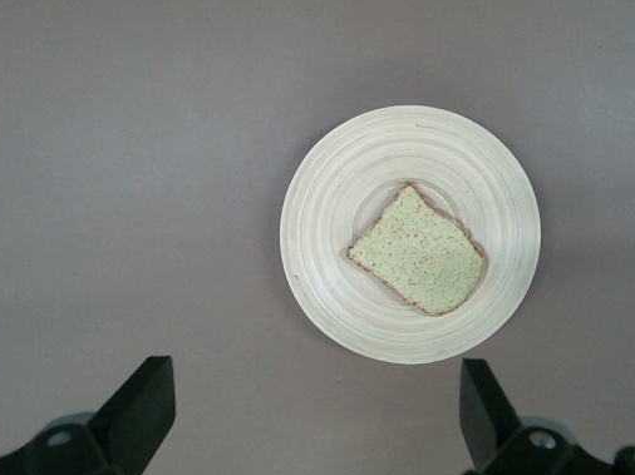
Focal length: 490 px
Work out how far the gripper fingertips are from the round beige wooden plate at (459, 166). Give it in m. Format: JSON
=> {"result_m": 0.448}
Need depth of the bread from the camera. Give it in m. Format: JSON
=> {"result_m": 0.579}
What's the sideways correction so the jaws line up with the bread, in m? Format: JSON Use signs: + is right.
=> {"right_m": 0.089}
